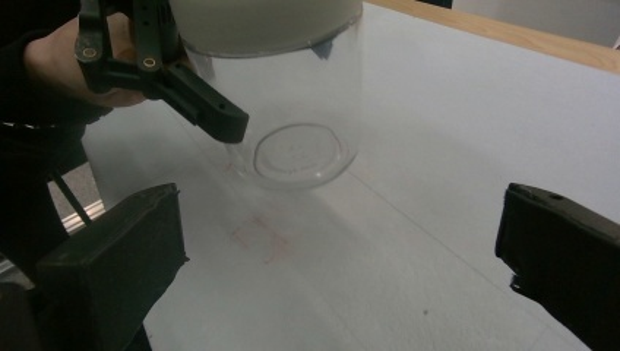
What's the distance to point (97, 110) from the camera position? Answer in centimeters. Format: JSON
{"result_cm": 25.5}

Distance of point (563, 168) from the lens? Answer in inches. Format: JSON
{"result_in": 10.3}

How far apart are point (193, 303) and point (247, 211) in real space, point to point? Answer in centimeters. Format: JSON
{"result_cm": 8.5}

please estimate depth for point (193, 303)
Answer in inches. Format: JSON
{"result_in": 9.0}

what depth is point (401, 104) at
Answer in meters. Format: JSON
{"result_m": 0.355}

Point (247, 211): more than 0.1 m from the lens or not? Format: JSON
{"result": true}

